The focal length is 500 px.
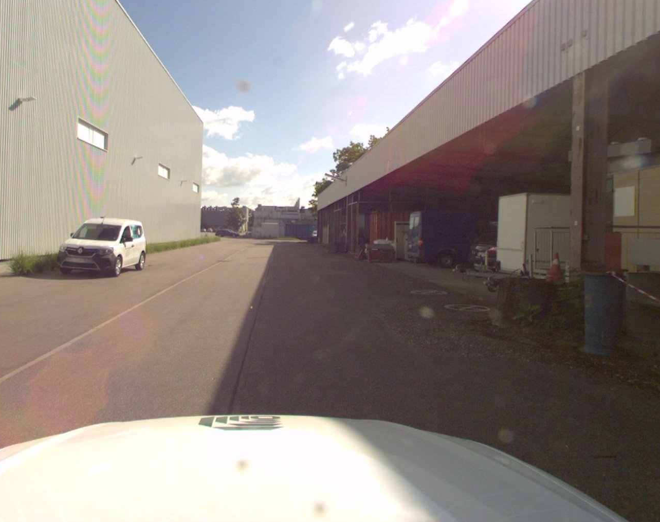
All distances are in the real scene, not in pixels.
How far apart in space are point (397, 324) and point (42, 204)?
1657cm

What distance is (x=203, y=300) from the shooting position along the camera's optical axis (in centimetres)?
1076

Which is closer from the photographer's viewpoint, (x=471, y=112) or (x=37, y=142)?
(x=471, y=112)

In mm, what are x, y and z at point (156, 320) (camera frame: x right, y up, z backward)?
(-3063, -1025, -8310)

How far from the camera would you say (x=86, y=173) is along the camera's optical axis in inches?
902

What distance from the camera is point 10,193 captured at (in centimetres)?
1587

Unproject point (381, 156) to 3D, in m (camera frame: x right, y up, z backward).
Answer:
(2.06, 4.67, -23.10)

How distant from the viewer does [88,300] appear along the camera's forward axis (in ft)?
33.1

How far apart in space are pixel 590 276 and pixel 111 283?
11178mm

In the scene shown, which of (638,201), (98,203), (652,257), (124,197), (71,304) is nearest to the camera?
(652,257)

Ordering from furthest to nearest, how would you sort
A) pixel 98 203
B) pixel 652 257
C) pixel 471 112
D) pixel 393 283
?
pixel 98 203 → pixel 393 283 → pixel 471 112 → pixel 652 257

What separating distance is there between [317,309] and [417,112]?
9927mm

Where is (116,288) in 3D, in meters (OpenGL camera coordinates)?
(-5.44, -0.72, -11.89)

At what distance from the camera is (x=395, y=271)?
19.2 m

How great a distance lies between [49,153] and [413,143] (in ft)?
47.4

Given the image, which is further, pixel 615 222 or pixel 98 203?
pixel 98 203

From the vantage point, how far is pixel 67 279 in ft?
42.5

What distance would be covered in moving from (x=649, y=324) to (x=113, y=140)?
86.2ft

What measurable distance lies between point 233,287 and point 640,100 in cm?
1229

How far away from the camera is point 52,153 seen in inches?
751

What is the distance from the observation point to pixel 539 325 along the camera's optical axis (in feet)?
26.5

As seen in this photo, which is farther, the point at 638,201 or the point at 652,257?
the point at 638,201

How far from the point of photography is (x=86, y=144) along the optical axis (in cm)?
2273
